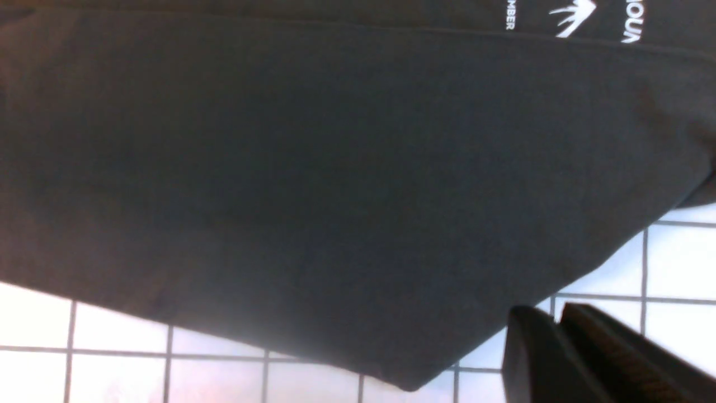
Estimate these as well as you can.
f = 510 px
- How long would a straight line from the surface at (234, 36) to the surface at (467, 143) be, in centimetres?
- Approximately 13.2 cm.
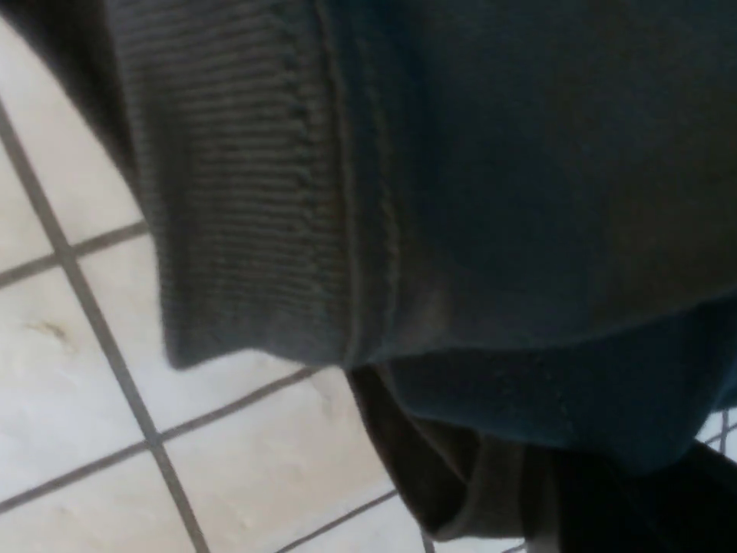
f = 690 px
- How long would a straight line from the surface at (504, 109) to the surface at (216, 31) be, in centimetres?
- Approximately 3.0 cm.
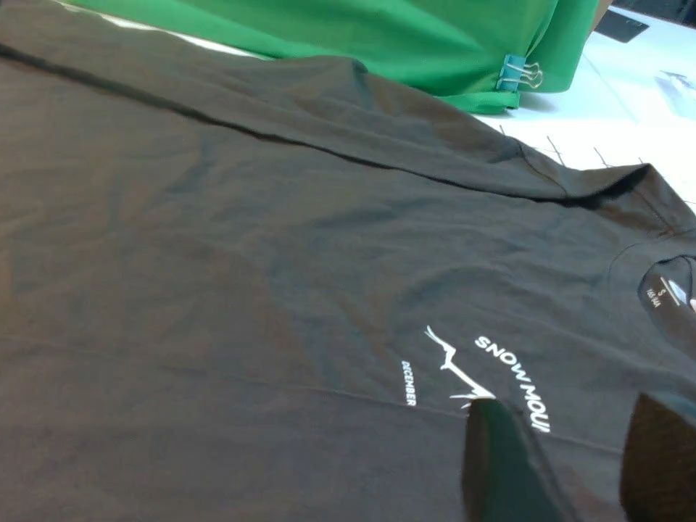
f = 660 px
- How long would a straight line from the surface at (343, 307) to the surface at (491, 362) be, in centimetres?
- Approximately 8.4 cm.
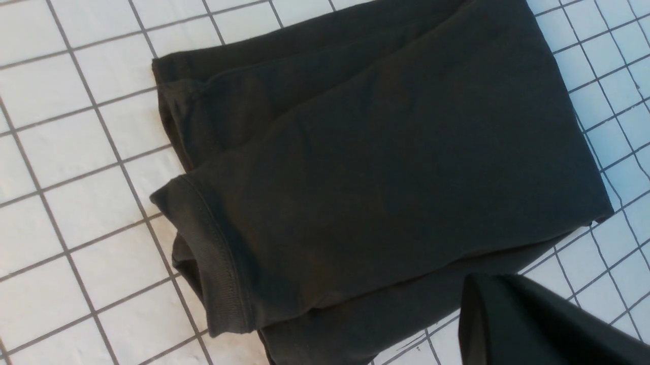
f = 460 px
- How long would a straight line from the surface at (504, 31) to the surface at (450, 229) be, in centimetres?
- Approximately 17.3 cm.
